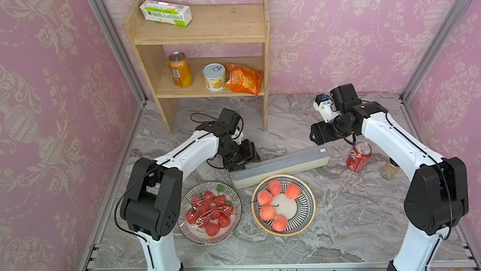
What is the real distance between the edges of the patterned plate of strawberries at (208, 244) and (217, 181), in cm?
19.6
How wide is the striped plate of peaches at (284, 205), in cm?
20.2
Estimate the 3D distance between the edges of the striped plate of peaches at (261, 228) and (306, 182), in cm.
21.0
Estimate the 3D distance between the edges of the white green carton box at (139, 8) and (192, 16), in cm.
15.7
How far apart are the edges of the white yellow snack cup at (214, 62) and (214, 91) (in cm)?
10.1
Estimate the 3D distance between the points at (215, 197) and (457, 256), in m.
0.747
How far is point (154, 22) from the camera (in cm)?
83.1
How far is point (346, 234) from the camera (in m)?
0.856
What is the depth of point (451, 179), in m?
0.519
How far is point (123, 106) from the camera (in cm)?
112.3
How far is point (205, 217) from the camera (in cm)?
84.1
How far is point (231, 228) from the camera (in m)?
0.841
